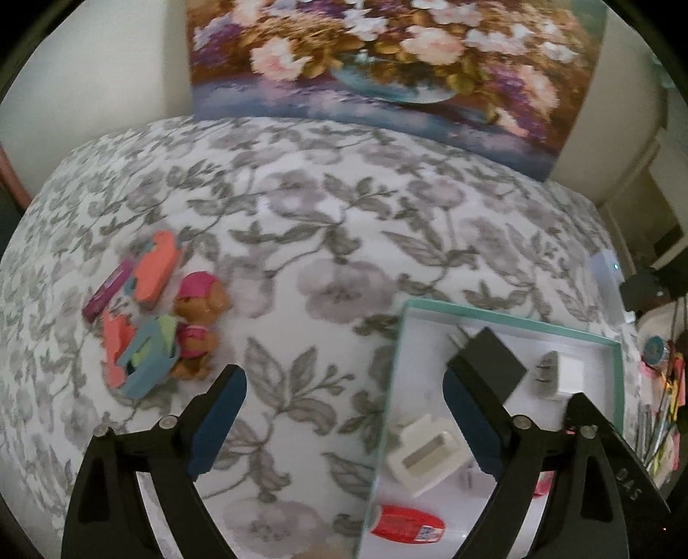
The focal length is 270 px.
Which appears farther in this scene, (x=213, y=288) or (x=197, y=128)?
(x=197, y=128)

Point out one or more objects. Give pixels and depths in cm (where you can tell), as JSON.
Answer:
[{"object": "black charger", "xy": [486, 357], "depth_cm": 16.4}, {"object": "toy dog", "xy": [198, 327], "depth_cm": 16.3}, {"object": "red tube", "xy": [404, 523]}, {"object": "flower painting", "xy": [387, 65]}]

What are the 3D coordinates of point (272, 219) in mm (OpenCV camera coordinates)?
(-66, -71, 233)

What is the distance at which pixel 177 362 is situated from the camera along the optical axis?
15.6cm

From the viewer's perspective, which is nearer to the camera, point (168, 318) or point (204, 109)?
point (168, 318)

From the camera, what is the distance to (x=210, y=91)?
278mm

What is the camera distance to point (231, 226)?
0.747ft

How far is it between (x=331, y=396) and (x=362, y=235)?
0.138m

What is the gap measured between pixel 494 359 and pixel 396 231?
0.141m

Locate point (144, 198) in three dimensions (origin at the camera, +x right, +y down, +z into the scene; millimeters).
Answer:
(-245, -120, 242)

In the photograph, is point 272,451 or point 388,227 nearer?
point 272,451

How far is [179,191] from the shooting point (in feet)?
0.808

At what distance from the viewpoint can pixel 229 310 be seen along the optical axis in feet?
0.638

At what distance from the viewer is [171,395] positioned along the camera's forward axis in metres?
0.162

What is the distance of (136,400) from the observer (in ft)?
0.506

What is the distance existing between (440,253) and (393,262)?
0.048 meters

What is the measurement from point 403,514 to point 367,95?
1.444 feet

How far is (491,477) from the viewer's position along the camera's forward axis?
14.8 cm
